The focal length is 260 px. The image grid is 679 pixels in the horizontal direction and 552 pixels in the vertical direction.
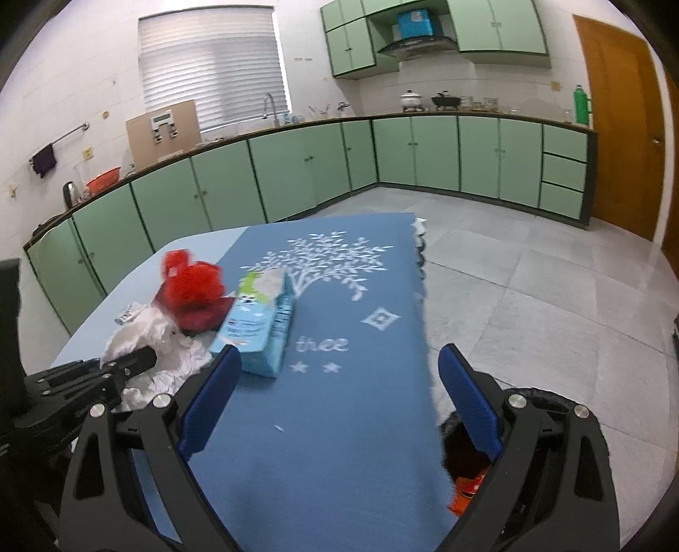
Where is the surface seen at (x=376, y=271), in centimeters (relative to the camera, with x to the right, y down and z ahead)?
(4.1, -0.7, 30.2)

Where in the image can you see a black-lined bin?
(535, 393)

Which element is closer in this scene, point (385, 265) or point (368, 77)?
point (385, 265)

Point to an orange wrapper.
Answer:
(467,493)

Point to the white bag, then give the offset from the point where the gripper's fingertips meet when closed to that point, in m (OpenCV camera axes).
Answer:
[144, 336], offset (-0.157, 0.009, 0.030)

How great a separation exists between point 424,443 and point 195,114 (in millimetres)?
2116

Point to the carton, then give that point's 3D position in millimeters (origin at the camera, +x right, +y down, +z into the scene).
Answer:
(259,331), at (-65, 43, 198)

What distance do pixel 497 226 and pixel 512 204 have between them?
490mm

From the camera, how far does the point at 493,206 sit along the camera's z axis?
1.802 metres

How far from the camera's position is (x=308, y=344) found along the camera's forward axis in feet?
0.738

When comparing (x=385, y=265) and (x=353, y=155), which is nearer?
(x=385, y=265)

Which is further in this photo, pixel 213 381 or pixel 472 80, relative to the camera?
pixel 472 80

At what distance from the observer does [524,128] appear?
51.71 inches

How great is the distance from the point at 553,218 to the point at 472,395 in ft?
7.132

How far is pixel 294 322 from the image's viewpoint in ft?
0.831

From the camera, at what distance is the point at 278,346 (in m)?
0.210

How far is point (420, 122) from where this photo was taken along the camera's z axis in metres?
1.928

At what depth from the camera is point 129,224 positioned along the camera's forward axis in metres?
1.169

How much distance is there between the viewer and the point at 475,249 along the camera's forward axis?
129.4cm

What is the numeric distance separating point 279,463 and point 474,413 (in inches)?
4.98

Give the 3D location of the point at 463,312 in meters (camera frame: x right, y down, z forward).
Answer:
(0.470, 0.131, 0.918)
